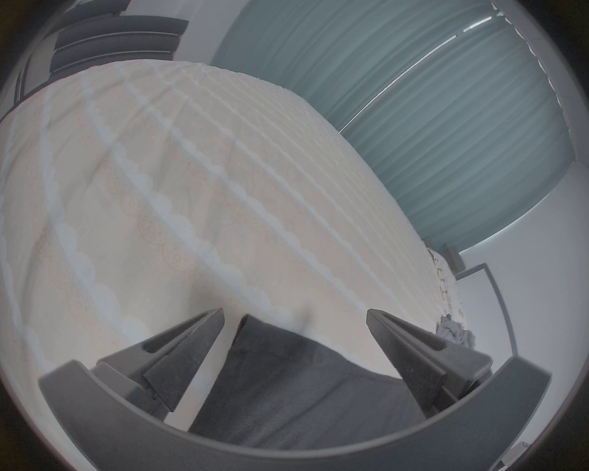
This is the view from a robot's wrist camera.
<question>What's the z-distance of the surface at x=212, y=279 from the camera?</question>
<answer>11.3cm from the camera.</answer>
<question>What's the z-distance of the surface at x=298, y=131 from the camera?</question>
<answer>39.4cm from the camera.</answer>
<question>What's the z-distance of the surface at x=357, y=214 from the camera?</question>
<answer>35.1cm from the camera.</answer>
